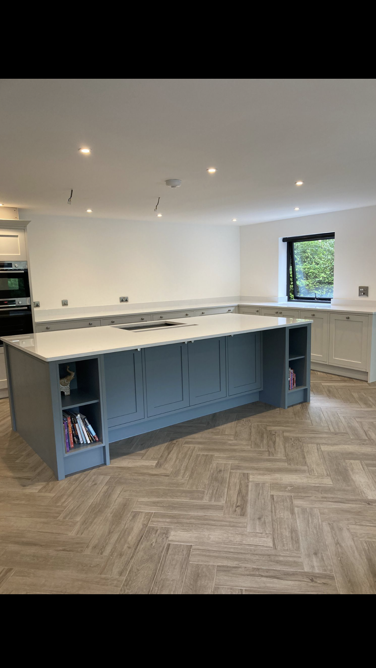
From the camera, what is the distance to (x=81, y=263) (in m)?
5.70

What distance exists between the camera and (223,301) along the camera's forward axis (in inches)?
287

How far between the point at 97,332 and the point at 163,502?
5.69 feet

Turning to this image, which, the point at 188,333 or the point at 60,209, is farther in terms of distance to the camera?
the point at 60,209

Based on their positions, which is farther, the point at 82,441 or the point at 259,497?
the point at 82,441

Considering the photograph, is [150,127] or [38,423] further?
[38,423]

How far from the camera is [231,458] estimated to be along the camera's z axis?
2911 millimetres

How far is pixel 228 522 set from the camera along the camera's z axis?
84.1 inches

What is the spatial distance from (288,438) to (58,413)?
183 centimetres

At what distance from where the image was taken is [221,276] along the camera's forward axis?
286 inches

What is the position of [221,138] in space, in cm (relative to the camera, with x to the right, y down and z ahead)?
(21, -123, 250)

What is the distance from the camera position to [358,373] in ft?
16.5

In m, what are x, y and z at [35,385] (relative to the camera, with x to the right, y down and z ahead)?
(-1.09, 0.37, 2.86)

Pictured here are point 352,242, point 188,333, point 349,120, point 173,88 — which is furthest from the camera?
point 352,242

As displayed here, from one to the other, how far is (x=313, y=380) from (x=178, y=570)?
3.66 metres

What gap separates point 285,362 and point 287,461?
121 cm

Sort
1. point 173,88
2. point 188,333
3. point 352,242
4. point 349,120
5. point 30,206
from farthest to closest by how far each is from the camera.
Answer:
point 352,242
point 30,206
point 188,333
point 349,120
point 173,88

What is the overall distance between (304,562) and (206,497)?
0.74 metres

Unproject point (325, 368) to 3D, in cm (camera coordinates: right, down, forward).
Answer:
(190, 47, 546)

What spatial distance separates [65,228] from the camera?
18.2 feet

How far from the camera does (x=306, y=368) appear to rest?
407cm

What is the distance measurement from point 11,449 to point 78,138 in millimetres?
2375

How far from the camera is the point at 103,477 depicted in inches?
106
